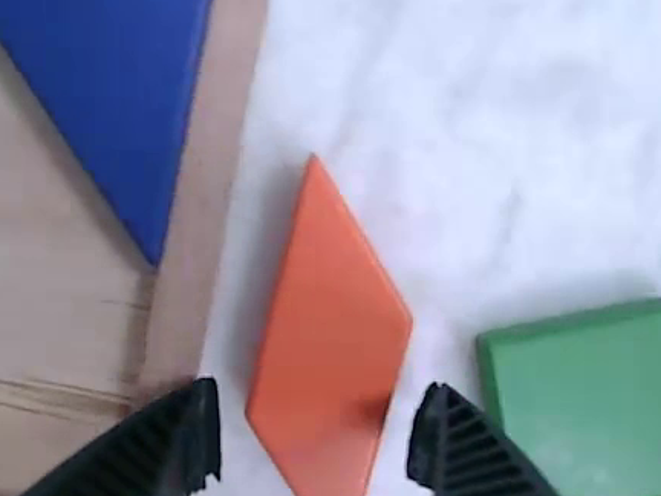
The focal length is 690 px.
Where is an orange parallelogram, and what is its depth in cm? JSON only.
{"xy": [338, 326], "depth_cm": 11.9}
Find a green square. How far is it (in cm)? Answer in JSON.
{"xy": [594, 391], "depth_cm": 11.8}
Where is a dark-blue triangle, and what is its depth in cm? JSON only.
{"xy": [104, 40], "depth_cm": 11.0}
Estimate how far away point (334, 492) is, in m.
0.123
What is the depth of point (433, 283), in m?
0.124
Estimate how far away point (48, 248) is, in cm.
12.2
